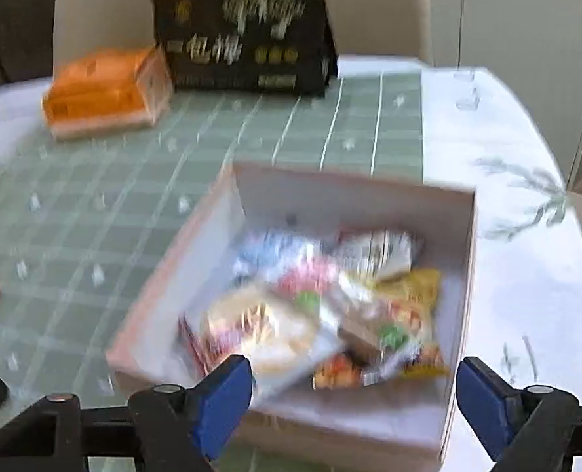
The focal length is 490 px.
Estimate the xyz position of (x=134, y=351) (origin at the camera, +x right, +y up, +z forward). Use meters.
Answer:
(-0.099, -0.070, 0.287)

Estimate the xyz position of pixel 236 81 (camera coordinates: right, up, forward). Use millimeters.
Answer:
(-70, 190, 580)

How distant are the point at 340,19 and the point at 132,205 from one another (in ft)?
1.859

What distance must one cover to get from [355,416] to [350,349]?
0.042 meters

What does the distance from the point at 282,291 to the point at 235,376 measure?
206 mm

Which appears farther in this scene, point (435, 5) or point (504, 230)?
point (435, 5)

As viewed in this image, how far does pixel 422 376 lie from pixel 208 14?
0.474 meters

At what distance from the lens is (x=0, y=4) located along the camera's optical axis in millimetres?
1355

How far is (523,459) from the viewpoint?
6.4 cm

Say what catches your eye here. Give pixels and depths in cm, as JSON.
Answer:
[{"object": "black printed box", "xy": [248, 34], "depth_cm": 54.1}, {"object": "pink cardboard box", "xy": [449, 266], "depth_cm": 35.2}, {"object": "green checked tablecloth", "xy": [96, 228], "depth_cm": 45.0}, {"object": "orange box", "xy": [103, 97], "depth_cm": 53.9}]

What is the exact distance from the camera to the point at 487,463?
0.251 m

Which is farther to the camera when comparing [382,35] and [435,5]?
[435,5]

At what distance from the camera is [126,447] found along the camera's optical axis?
0.087 m

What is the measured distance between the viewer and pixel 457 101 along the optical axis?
1.670 feet

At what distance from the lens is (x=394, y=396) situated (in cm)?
29.0

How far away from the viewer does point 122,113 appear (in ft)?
1.814

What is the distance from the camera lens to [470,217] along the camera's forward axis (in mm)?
321

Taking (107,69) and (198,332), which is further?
(107,69)
